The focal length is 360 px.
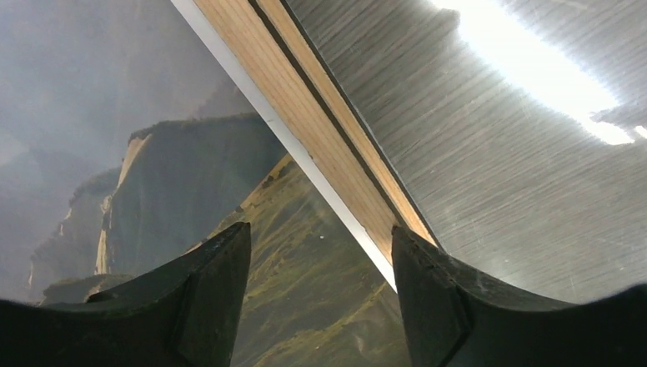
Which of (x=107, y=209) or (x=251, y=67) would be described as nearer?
(x=251, y=67)

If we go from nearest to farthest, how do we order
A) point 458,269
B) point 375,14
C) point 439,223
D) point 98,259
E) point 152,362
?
point 152,362 → point 458,269 → point 375,14 → point 439,223 → point 98,259

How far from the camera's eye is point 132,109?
0.504 feet

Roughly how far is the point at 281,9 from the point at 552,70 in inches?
3.94

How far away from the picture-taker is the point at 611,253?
0.561ft

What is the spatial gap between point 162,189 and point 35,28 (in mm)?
79

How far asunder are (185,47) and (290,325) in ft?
0.55

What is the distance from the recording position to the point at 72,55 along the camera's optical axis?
0.14 metres

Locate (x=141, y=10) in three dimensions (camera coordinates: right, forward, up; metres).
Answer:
(-0.067, 0.132, 0.063)

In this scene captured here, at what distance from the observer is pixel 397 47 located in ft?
0.43

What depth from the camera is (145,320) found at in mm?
64

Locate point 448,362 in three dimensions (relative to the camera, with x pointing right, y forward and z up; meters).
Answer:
(0.029, 0.082, -0.041)

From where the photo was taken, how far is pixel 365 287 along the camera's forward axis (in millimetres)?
199

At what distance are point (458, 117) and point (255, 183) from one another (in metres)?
0.09

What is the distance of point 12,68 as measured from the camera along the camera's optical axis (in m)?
0.15

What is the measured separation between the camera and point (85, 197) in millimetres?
183

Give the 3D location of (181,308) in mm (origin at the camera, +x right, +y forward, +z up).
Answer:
(-32, 79, -28)

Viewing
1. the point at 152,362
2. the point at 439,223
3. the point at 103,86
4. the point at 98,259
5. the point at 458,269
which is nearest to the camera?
the point at 152,362

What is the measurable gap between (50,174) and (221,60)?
11.2 cm

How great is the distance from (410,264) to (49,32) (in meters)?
0.16

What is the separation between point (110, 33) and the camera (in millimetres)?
137

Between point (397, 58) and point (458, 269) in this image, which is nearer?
point (458, 269)

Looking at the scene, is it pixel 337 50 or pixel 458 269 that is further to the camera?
pixel 337 50
